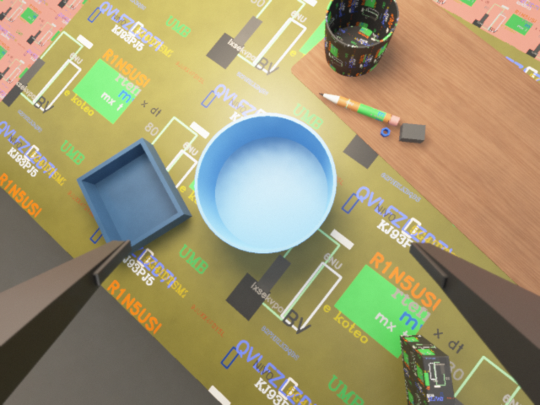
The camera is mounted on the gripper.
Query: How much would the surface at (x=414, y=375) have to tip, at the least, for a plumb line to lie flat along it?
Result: 0°
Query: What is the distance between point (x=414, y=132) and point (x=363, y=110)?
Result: 8.5 cm
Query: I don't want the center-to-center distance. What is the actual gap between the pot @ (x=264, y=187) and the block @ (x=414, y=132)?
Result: 12.4 cm
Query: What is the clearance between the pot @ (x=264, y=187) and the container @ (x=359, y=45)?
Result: 13.0 cm
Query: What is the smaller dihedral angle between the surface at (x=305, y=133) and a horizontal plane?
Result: 89°
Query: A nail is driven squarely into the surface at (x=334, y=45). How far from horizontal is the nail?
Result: 1°
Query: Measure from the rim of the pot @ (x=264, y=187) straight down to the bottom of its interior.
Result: 8.0 cm
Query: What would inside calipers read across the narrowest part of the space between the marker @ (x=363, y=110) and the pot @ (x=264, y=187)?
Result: 8.3 cm
